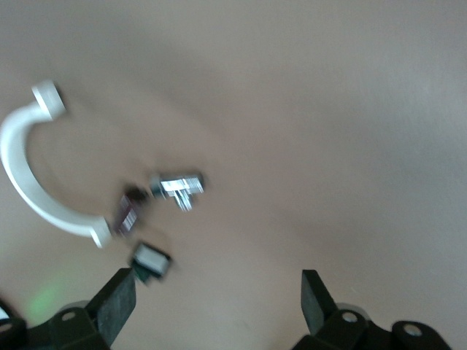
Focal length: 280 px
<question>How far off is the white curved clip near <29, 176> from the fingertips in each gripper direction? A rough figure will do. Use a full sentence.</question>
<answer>In the tool frame, the white curved clip near <29, 176> is offset from the fingertips by 25 cm left, 5 cm up and 19 cm forward.</answer>
